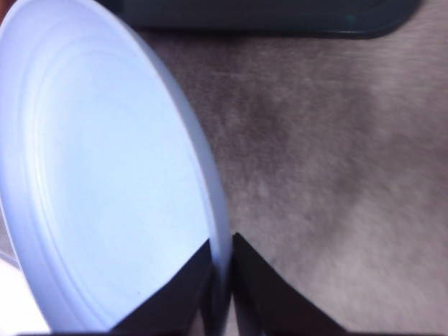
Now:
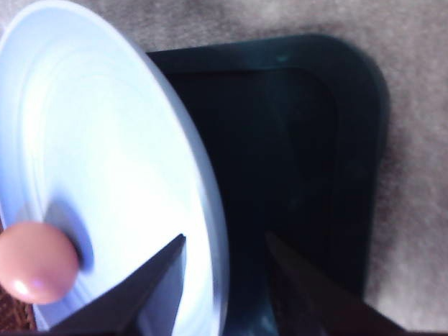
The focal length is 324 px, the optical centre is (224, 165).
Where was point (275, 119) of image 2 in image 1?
out of view
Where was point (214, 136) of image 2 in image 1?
out of view
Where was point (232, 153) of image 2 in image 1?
out of view
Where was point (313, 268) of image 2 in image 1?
on the gripper
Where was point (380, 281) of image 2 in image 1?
out of view
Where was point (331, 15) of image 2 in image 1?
out of view
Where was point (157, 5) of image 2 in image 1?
out of view
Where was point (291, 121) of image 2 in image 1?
out of view
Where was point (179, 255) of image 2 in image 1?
on the gripper
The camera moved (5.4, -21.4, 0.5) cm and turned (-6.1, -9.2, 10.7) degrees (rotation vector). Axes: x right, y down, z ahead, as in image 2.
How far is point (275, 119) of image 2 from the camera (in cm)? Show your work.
Match in image 1: out of view, so can't triangulate
Depth by eye ≈ 11.3 cm
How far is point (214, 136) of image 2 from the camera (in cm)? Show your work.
Match in image 1: out of view, so can't triangulate
Depth by eye ≈ 13.1 cm
